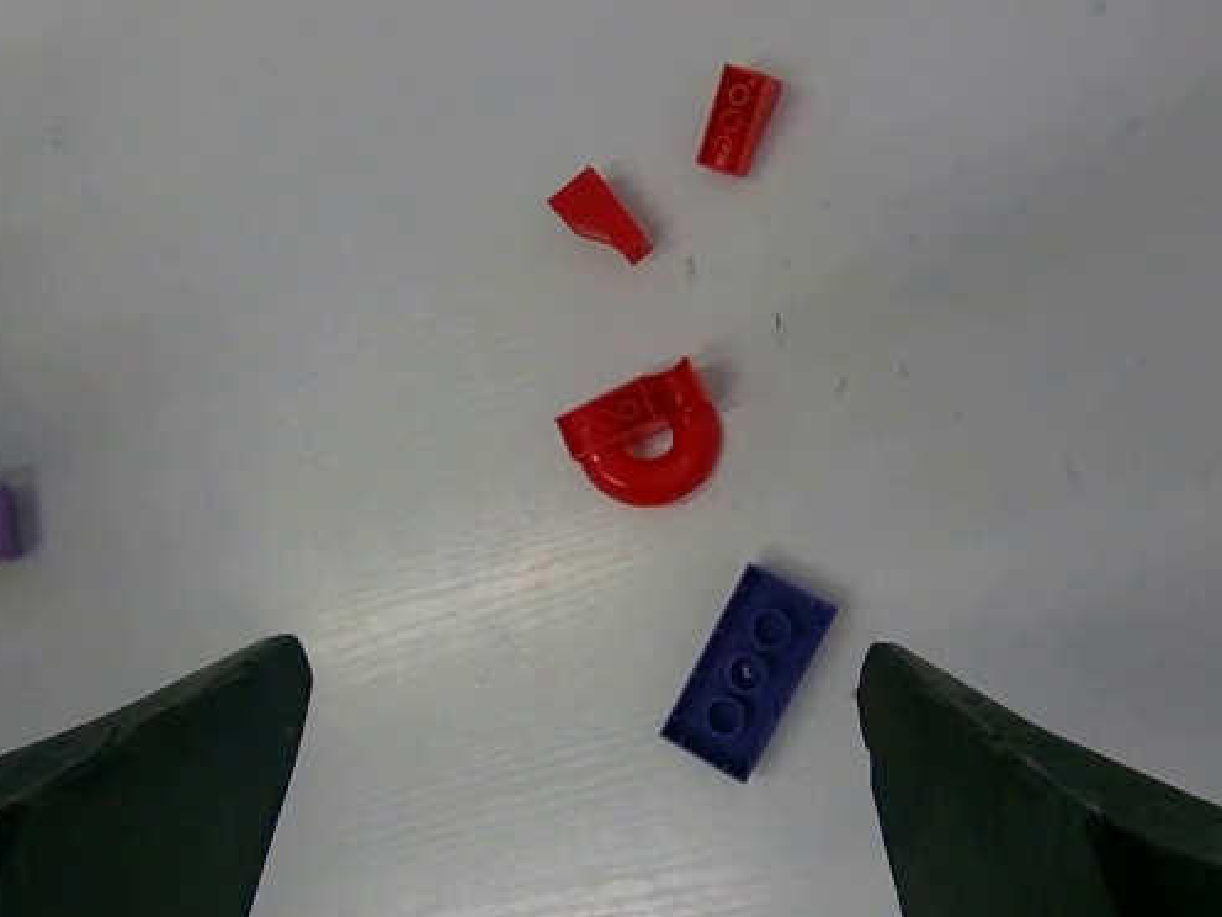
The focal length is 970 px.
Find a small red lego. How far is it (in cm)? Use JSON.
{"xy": [745, 99], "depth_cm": 31.1}
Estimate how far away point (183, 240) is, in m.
0.381
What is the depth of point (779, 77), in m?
0.322
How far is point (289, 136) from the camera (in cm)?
36.9
